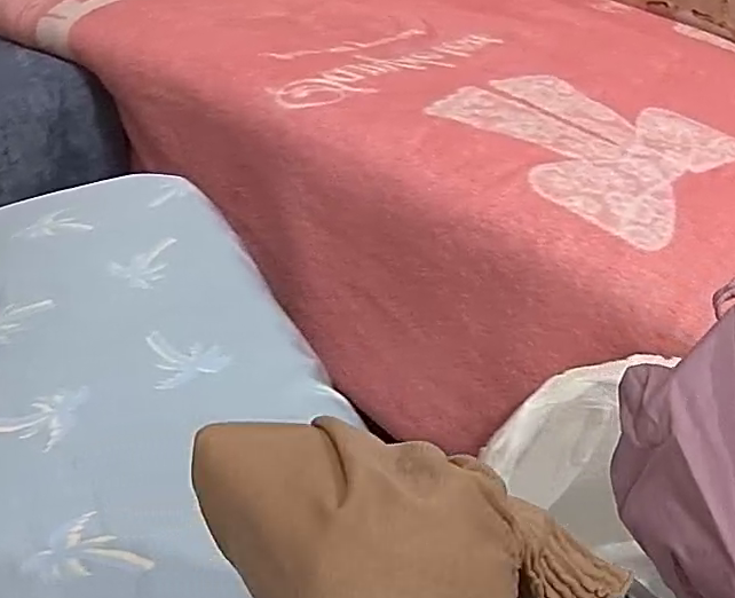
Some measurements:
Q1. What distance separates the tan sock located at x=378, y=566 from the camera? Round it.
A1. about 8 centimetres

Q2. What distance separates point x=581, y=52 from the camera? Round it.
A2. about 71 centimetres

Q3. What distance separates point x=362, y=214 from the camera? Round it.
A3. about 51 centimetres

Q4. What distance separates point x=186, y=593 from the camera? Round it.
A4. about 26 centimetres

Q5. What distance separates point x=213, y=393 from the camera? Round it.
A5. about 35 centimetres

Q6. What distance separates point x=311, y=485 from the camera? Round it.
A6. about 9 centimetres

